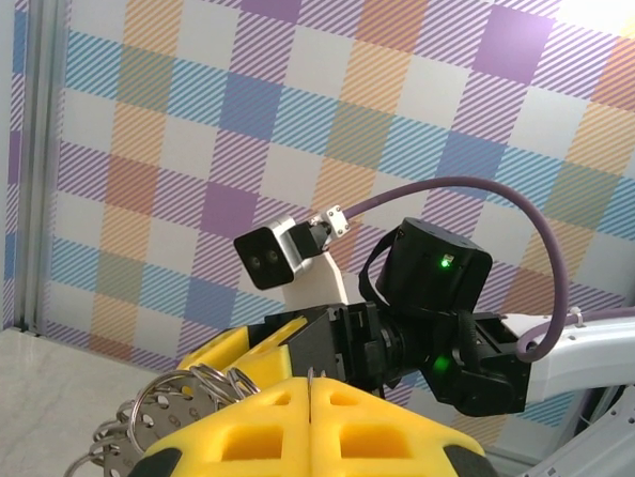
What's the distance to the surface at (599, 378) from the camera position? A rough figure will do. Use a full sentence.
In this image, the depth of the surface at (599, 378) is roughly 34 centimetres.
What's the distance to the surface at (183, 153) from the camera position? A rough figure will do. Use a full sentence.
In this image, the depth of the surface at (183, 153) is roughly 69 centimetres.
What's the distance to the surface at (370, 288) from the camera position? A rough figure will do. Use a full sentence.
In this image, the depth of the surface at (370, 288) is roughly 33 centimetres.
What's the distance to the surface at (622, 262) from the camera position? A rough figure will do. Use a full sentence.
In this image, the depth of the surface at (622, 262) is roughly 67 centimetres.
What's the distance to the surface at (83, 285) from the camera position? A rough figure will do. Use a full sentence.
In this image, the depth of the surface at (83, 285) is roughly 77 centimetres.
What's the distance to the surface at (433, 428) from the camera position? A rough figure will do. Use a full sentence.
In this image, the depth of the surface at (433, 428) is roughly 7 centimetres.
